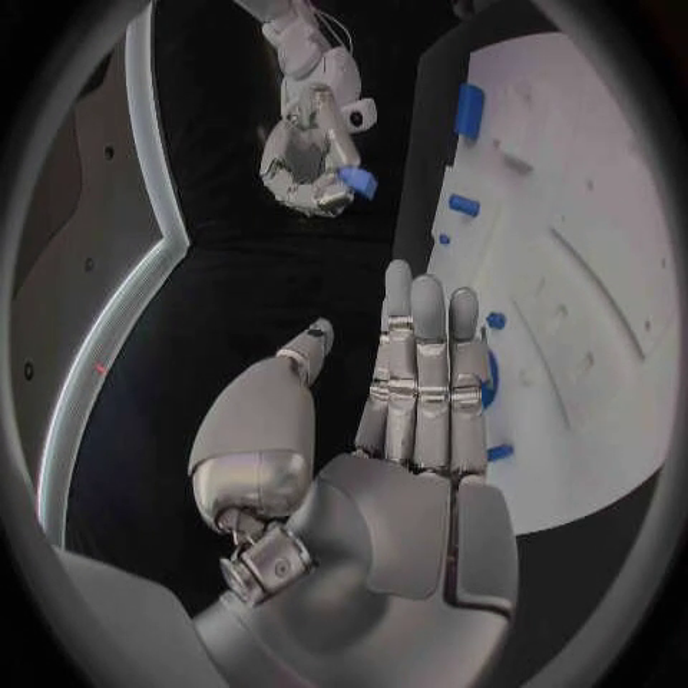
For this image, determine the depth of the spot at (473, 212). It's about 0.181 m away.
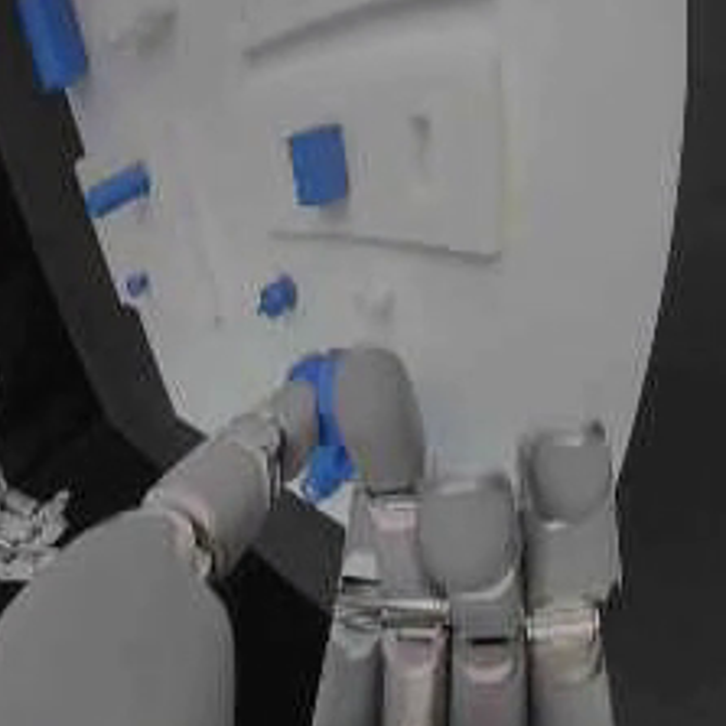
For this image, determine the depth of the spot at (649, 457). It's about 0.141 m away.
